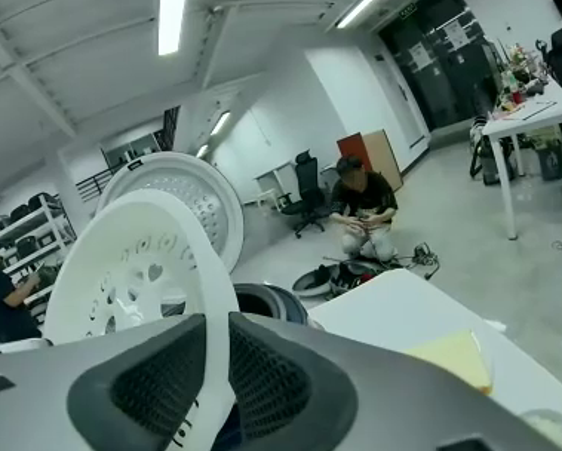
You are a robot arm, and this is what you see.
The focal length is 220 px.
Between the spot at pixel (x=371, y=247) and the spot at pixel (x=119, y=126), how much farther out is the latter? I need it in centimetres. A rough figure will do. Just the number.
56

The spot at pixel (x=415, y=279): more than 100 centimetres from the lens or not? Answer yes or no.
No.

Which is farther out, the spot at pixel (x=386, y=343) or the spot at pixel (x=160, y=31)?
spot at pixel (x=160, y=31)

